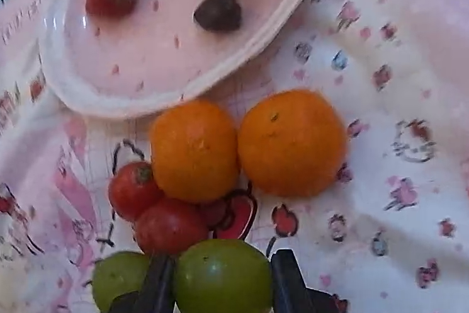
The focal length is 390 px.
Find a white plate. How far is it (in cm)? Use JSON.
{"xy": [160, 75], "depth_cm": 21.3}
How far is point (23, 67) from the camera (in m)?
0.276
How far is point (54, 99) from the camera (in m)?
0.239
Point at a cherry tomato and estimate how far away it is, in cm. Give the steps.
Location: (135, 189)
Edges: (122, 167), (144, 211)
Span in the image = √((144 − 122)² + (211 − 167)²) = 49 px
Physical span ≈ 2.4 cm
Depth = focal length × physical span ÷ span in the image = 390 × 2.4 ÷ 49 = 19.1 cm
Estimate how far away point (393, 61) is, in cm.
14.4
